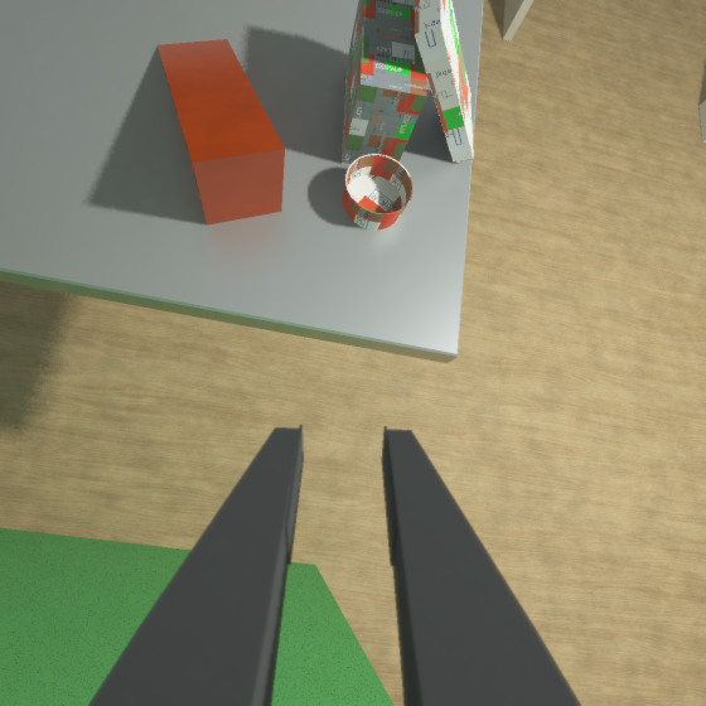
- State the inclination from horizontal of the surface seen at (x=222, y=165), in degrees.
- 89 deg.
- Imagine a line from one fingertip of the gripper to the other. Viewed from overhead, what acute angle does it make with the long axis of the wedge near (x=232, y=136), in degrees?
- 71 deg.
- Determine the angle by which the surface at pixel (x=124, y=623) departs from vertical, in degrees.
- 0 deg.
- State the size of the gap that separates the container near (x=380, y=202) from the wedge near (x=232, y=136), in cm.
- 5.8 cm.
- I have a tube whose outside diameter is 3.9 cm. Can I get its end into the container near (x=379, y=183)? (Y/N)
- Y.
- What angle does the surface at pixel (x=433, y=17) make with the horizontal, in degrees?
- 33 deg.
